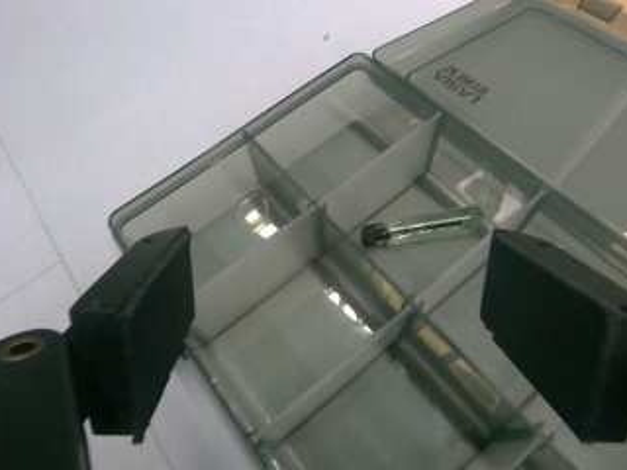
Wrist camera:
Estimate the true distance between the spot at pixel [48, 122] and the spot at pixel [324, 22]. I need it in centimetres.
17.4 centimeters
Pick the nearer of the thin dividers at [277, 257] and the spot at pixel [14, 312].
The thin dividers at [277, 257]
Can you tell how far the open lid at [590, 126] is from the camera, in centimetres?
21.1 centimeters
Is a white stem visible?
No
